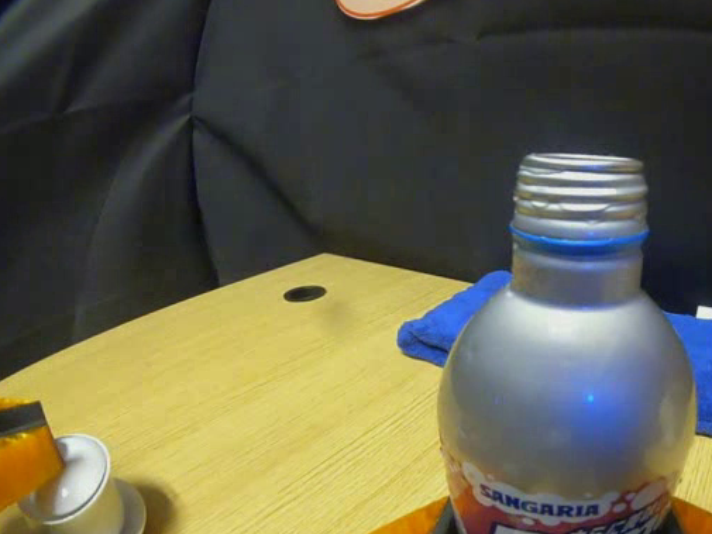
Operator: Depth reading at the tabletop @ (281, 402)?
Robot: Approx. 30.7 centimeters
Operator: What's farther from the viewpoint: the surface at (704, 72) or the surface at (489, 405)?
Robot: The surface at (704, 72)
Operator: Please tell me the depth of the surface at (423, 396) as seen from the camera.
Robot: Approx. 28.1 centimeters
Operator: what depth is the surface at (637, 512) at
Robot: Approx. 6.6 centimeters
Operator: What's the z-distance of the surface at (639, 31) from the camera?
Robot: Approx. 25.0 centimeters
Operator: How far does the surface at (484, 7) lie from the point of view of this shot?
Robot: Approx. 34.9 centimeters
Operator: What's the depth to the surface at (692, 151)?
Robot: Approx. 25.4 centimeters
